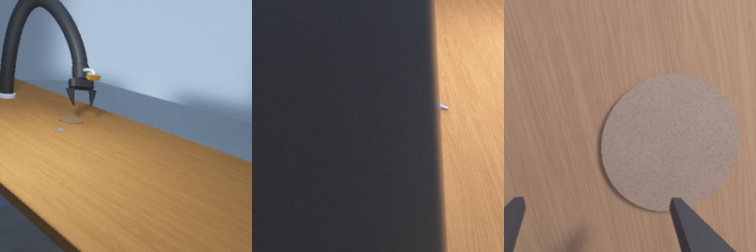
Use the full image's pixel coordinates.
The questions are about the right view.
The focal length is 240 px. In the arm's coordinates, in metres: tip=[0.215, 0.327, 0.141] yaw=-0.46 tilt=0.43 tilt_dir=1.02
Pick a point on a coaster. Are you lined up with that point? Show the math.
Coaster: at (670, 141)
Where the gripper would land: (594, 172)
Gap right in the image ≈ 0.055 m
Gap up in the image ≈ 0.024 m
Image right, in the arm's axes = (cos(yaw), sin(yaw)) = (cos(-0.46), sin(-0.46)) = (0.896, -0.444)
Image up, in the arm's axes = (-sin(yaw), cos(yaw)) = (0.444, 0.896)
Move = gap right · image right + gap up · image up = 0.055 · (0.896, -0.444) + 0.024 · (0.444, 0.896) = (0.060, -0.003) m
Target = tip + move = (0.215, 0.327) + (0.060, -0.003) = (0.275, 0.324) m
Distance to move = √(0.060² + (-0.003)²) = 0.060 m
Lined up (within 0.02 m)? 0.060 ≥ 0.02, so no
